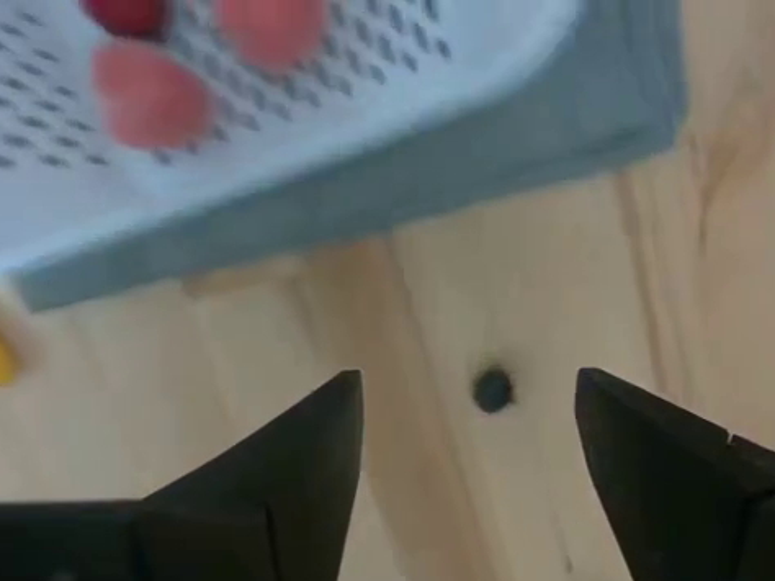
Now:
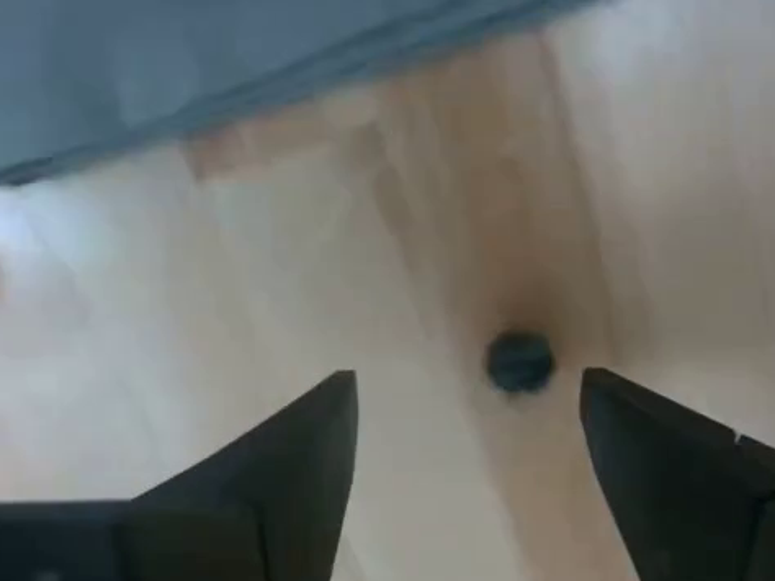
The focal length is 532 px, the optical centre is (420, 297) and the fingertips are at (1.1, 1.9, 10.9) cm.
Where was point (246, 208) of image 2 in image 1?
[219, 318]
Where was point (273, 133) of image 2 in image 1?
[239, 276]
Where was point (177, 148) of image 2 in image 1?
[176, 283]
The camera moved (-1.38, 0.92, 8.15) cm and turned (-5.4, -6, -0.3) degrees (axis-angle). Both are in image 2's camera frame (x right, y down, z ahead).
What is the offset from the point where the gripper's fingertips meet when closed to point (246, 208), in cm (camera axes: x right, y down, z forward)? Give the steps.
Same point in image 1: (219, 318)
Lens distortion: small
With the camera's turn undone = (219, 318) rotated by (5.4, 6, 0.3) degrees = (280, 267)
Disparity in y = 267 - 208 = 59 px
Pixels from centre = 267 - 297 = -30 px
Depth = (focal length * move down - pixels from centre * move ahead) / disparity = (532 * 0.92 - (-30) * 8.15) / 59 = (489.44 - (-244.5)) / 59 = 733.94 / 59 = 12.4 cm
Right of the camera = (x - centre x) * depth / focal length = (246 - 420) * 12.4 / 532 = -4.1 cm
Down from the camera = (y - centre y) * depth / focal length = (208 - 297) * 12.4 / 532 = -2.1 cm
Offset = (right, down, depth) - fingertips = (-4.1, -2.1, 12.4) - (1.1, 1.9, 10.9) = (-5.2, -4.0, 1.5) cm
Between the fingers? no
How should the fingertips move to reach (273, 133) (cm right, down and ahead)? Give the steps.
Same point in image 1: (239, 276)
Lens distortion: small
With the camera's turn undone = (239, 276) rotated by (5.4, 6, 0.3) degrees = (298, 226)
Disparity in y = 226 - 133 = 93 px
Pixels from centre = 226 - 297 = -71 px
Depth = (focal length * move down - pixels from centre * move ahead) / disparity = (532 * 0.92 - (-71) * 8.15) / 93 = (489.44 - (-578.65)) / 93 = 1068.09 / 93 = 11.5 cm
Right of the camera = (x - centre x) * depth / focal length = (273 - 420) * 11.5 / 532 = -3.2 cm
Down from the camera = (y - centre y) * depth / focal length = (133 - 297) * 11.5 / 532 = -3.5 cm
Offset = (right, down, depth) - fingertips = (-3.2, -3.5, 11.5) - (1.1, 1.9, 10.9) = (-4.3, -5.4, 0.6) cm
Between the fingers? no
